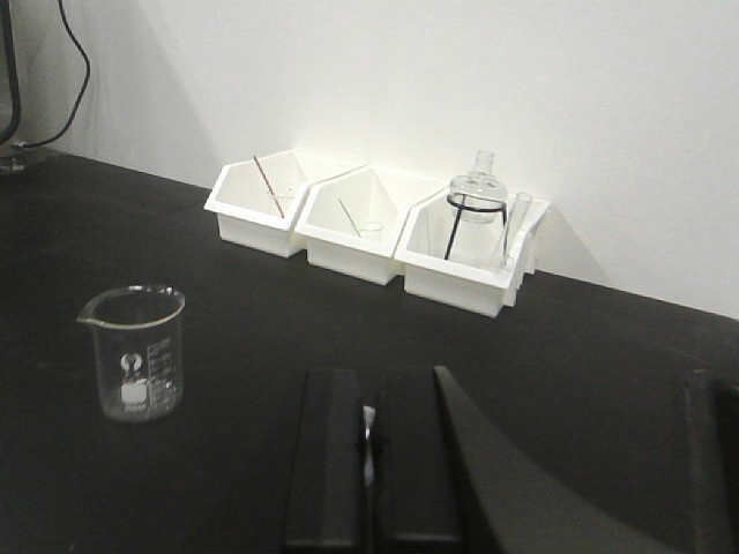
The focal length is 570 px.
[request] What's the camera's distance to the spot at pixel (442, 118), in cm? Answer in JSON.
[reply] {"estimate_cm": 91.0}
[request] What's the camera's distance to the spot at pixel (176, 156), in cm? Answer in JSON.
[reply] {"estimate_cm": 118.4}
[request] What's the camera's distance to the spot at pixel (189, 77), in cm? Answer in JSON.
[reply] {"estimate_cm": 110.0}
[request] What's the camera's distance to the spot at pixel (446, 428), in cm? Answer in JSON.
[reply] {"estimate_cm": 9.5}
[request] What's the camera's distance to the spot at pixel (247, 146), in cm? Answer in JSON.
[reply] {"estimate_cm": 109.8}
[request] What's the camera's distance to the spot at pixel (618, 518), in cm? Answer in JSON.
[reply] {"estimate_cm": 44.5}
